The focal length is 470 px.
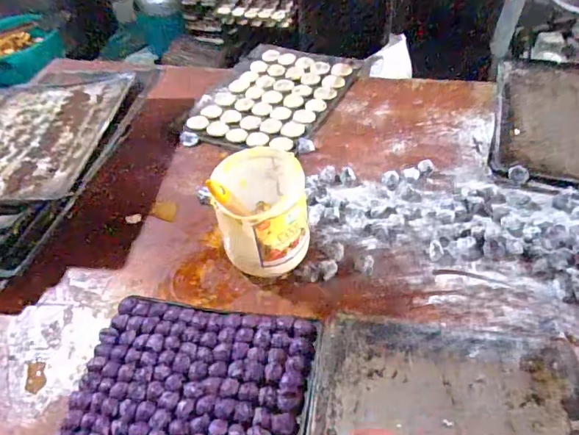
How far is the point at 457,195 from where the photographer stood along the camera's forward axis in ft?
2.871

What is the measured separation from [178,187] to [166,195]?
3.1 cm

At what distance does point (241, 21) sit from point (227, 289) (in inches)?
60.13

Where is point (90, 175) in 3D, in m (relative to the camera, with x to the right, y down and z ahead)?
(-0.382, -0.079, 0.893)

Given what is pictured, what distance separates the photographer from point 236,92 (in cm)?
118.9

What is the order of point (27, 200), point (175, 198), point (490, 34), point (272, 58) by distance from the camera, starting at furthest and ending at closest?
point (490, 34) > point (272, 58) > point (175, 198) > point (27, 200)

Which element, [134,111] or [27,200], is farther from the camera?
[134,111]

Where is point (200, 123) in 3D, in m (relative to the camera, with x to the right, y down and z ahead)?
(-0.210, -0.222, 1.104)

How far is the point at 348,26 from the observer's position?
1.936 metres

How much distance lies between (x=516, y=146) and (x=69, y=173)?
2.947 feet

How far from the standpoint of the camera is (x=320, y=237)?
815mm

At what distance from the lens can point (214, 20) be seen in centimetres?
212.9

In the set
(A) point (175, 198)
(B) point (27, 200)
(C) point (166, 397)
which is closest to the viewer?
(C) point (166, 397)

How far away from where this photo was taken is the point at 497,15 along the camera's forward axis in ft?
6.249

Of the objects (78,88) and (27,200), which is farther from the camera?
(78,88)

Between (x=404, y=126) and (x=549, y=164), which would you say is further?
(x=404, y=126)

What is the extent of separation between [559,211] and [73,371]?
0.844m

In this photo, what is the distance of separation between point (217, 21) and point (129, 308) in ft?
5.599

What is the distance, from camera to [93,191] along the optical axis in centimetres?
89.3

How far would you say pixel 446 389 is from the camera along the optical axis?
61.5 cm

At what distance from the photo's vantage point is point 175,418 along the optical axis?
24.64 inches

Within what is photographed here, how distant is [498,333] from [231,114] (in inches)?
29.83

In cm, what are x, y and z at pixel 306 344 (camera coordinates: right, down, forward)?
(2.5, 18.6, 68.0)
